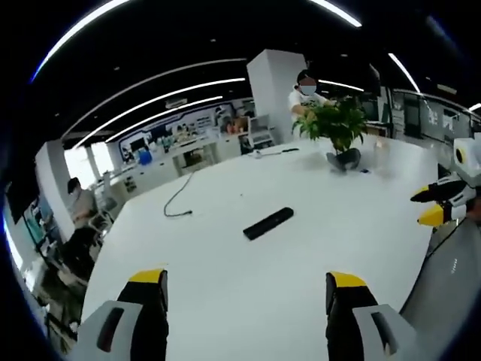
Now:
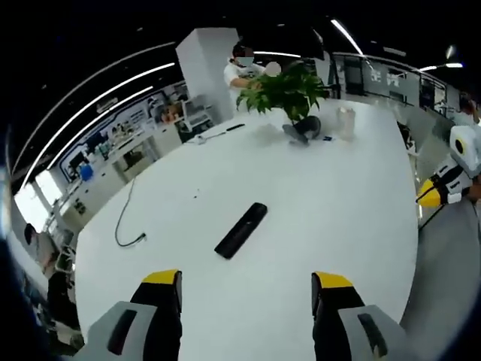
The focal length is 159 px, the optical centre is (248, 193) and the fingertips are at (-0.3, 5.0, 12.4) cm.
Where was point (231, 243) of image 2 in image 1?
[257, 229]
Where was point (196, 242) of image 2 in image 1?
[229, 225]
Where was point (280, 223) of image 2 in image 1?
[303, 226]
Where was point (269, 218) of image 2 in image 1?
[294, 220]
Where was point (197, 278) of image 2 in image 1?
[221, 249]
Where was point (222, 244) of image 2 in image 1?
[250, 228]
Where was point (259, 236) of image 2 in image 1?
[282, 230]
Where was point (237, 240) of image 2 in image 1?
[263, 228]
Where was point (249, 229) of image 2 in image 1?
[275, 223]
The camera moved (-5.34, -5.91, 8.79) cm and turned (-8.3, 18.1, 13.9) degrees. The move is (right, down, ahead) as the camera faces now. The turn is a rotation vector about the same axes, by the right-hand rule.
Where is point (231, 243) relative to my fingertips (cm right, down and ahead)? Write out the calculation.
In image 1: (257, 229)
Lens distortion: small
Without the rotation = (257, 229) rotated by (8.3, -18.1, -13.9) degrees = (212, 209)
Disparity in y = 209 − 243 = -34 px
Pixels from centre = 209 − 193 = 16 px
Depth = (focal length × move down − pixels from centre × move ahead) / disparity = (159 × (-5.91) − 16 × 8.79) / (-34) = (-939.69 − 140.64) / (-34) = -1080.33 / (-34) = 31.8 cm
Right of the camera ≈ -3.5 cm
Down from the camera ≈ 10.4 cm
From the fingertips = (right, down, depth) − fingertips = (-3.5, 10.4, 31.8) − (-0.3, 5.0, 12.4) = (-3.2, 5.4, 19.4) cm
Between the fingers? no
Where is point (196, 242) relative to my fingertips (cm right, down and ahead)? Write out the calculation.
In image 1: (229, 225)
Lens distortion: too large to triangulate
Depth by eye ≈ 34.2 cm
Right of the camera ≈ -12.1 cm
Down from the camera ≈ 11.3 cm
From the fingertips = (right, down, depth) − fingertips = (-12.1, 11.3, 34.2) − (-0.3, 5.0, 12.4) = (-11.8, 6.3, 21.8) cm
Between the fingers? no
